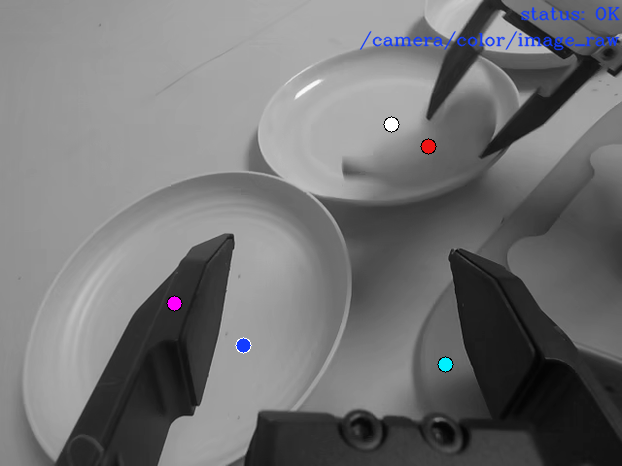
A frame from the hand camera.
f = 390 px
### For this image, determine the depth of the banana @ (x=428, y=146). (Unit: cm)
28.1cm

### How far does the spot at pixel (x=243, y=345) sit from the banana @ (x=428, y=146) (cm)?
18.9cm

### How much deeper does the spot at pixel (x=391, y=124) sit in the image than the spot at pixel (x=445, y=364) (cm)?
11.9cm

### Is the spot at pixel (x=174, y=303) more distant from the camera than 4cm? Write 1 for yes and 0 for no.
1

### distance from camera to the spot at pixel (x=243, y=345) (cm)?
22.4cm

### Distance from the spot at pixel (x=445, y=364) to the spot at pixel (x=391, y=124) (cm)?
19.4cm

